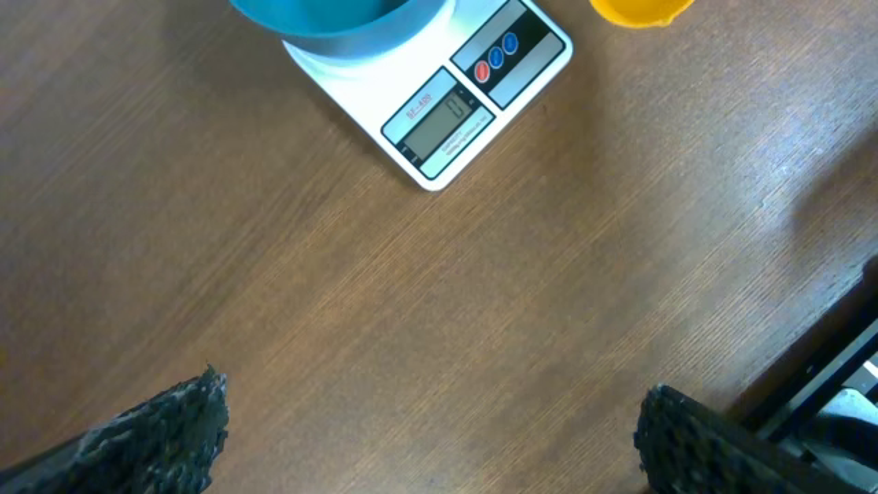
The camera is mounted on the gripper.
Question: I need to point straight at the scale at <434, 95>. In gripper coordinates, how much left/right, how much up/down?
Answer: left: 4 mm and up: 28 mm

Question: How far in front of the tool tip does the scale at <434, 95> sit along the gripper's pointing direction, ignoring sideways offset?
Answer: around 274 mm

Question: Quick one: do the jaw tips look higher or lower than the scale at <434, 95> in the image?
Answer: lower

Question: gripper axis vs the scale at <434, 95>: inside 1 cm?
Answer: no

